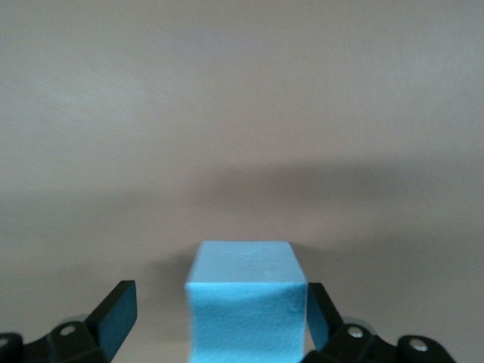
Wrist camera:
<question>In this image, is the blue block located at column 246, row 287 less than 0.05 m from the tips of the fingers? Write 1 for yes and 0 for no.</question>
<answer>1</answer>
